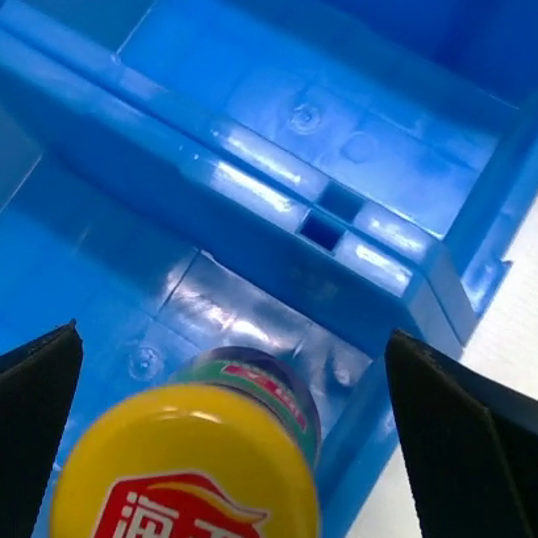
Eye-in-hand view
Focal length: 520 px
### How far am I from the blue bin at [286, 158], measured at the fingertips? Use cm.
roughly 5.7 cm

